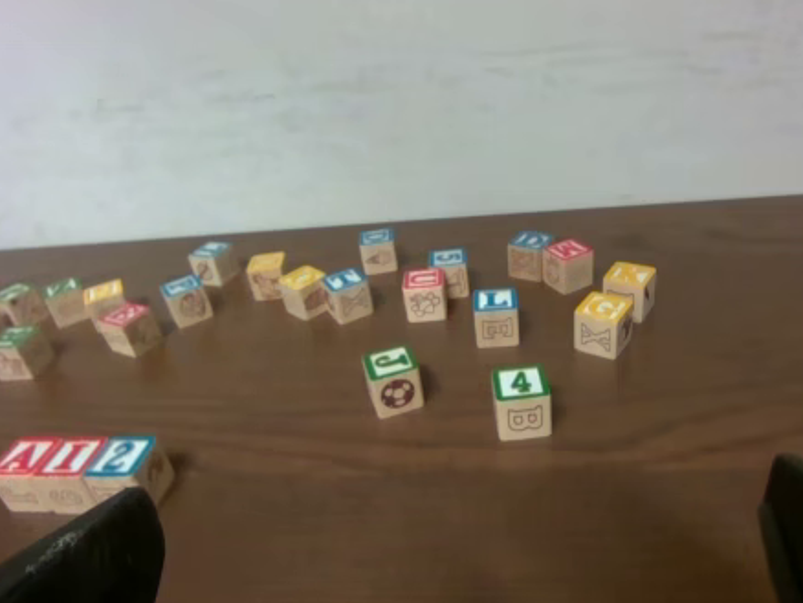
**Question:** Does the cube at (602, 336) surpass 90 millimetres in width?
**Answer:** no

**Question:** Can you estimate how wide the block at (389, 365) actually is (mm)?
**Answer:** 30 millimetres

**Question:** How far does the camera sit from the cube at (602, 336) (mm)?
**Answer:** 386 millimetres

